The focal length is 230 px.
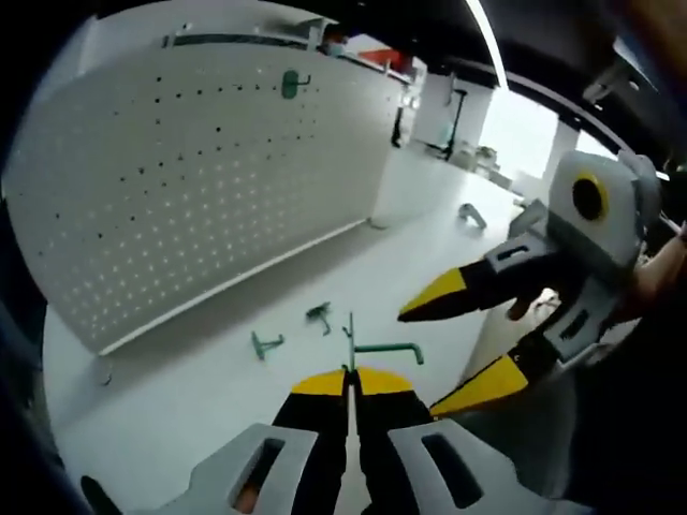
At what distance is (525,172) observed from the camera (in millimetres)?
3395

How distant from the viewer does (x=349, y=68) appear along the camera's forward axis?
0.921ft

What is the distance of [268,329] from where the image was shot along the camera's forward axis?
31.1 centimetres

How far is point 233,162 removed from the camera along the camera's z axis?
0.832 ft

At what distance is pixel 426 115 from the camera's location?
392.6cm

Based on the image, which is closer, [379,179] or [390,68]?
[379,179]

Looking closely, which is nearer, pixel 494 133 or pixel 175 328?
pixel 175 328

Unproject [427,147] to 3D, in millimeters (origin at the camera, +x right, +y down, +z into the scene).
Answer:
(753, -1073, 1842)

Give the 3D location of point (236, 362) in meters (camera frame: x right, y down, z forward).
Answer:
(-0.148, 0.134, 0.261)

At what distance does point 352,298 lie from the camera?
1.263ft

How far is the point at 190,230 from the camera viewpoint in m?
0.254

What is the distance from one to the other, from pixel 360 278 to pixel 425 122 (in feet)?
16.260

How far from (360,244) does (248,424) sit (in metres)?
0.418

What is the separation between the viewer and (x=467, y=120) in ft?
12.063

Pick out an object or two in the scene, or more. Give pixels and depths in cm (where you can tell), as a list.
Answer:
- green hook (378,348)
- white table (215,397): 21.4 cm
- white pegboard (193,182): 22.5 cm
- grey bracket (469,214): 73.5 cm

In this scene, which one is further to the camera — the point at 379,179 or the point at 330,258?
the point at 379,179

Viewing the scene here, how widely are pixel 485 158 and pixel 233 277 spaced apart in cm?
387.5

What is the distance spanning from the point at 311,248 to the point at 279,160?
209 millimetres
